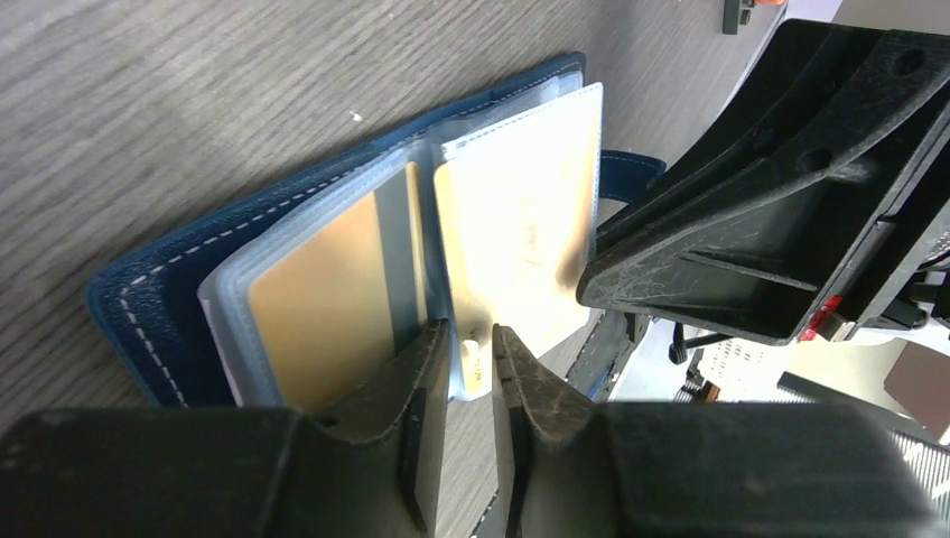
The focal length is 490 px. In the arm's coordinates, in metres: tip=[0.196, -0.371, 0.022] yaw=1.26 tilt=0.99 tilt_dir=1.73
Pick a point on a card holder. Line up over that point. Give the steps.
Card holder: at (147, 308)
Where the gripper would land: (464, 330)
Offset right in the picture ~ -0.076 m
Offset up in the picture ~ 0.044 m
Picture right, in the arm's axes = (cos(yaw), sin(yaw)) = (cos(1.26), sin(1.26)) = (0.306, 0.952)
Picture up, in the arm's axes = (-sin(yaw), cos(yaw)) = (-0.952, 0.306)
Move = offset right * picture right + offset up * picture up = -0.076 * (0.306, 0.952) + 0.044 * (-0.952, 0.306) = (-0.065, -0.059) m
New position = tip + move = (0.196, -0.371) + (-0.065, -0.059) = (0.131, -0.430) m
Length of the move = sqrt((-0.065)**2 + (-0.059)**2) = 0.088 m
Already lined up (within 0.02 m)? 0.088 >= 0.02, so no
